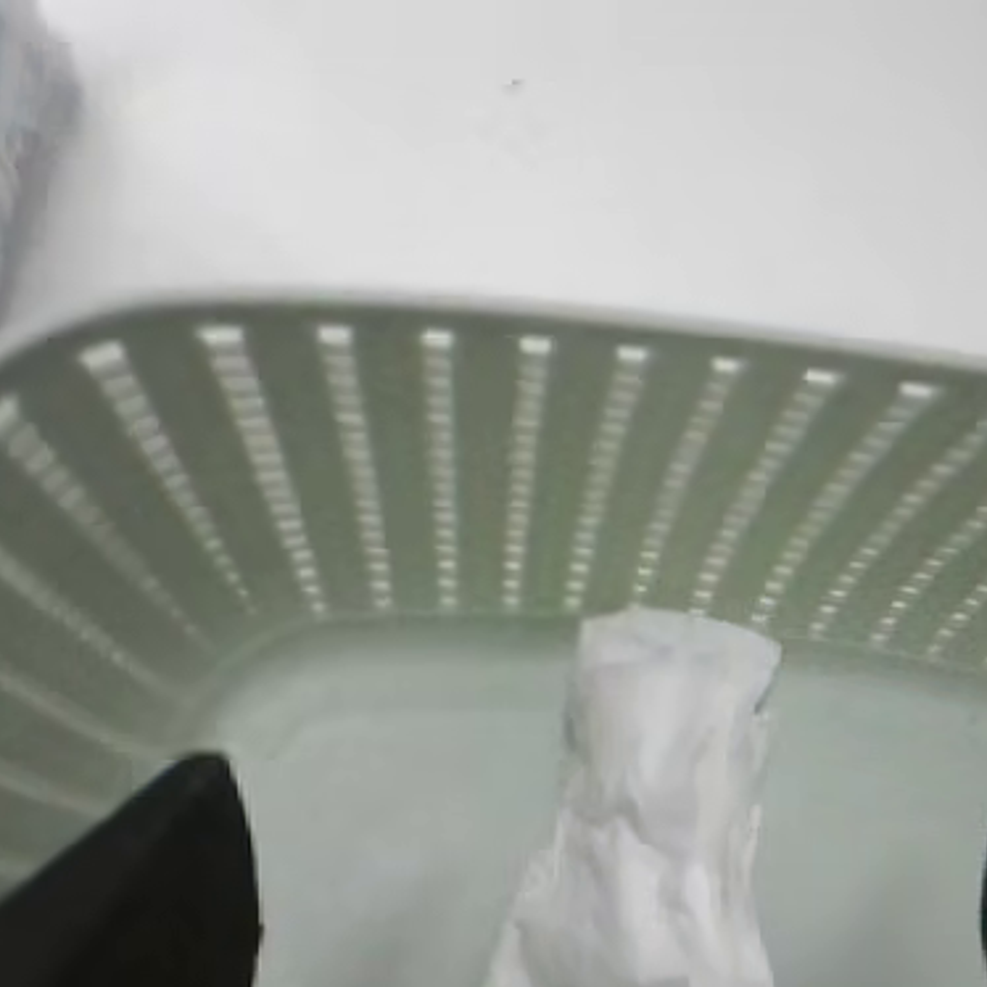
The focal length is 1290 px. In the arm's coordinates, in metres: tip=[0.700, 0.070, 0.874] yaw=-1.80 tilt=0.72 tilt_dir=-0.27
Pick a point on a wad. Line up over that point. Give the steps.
Wad: pixel (616, 790)
Spot straight below the gripper: (605, 901)
Gap right in the image ≈ 0.001 m
Gap up in the image ≈ 0.016 m
Image right, in the arm's axes = (cos(yaw), sin(yaw)) = (cos(-1.80), sin(-1.80)) = (-0.227, -0.974)
Image up, in the arm's axes = (-sin(yaw), cos(yaw)) = (0.974, -0.227)
Move = gap right · image right + gap up · image up = 0.001 · (-0.227, -0.974) + 0.016 · (0.974, -0.227) = (0.015, -0.005) m
Target = tip + move = (0.700, 0.070) + (0.015, -0.005) = (0.715, 0.065) m
Distance to move = √(0.015² + (-0.005)²) = 0.016 m
Lined up before moving (within 0.02 m)? 0.016 < 0.02, so yes
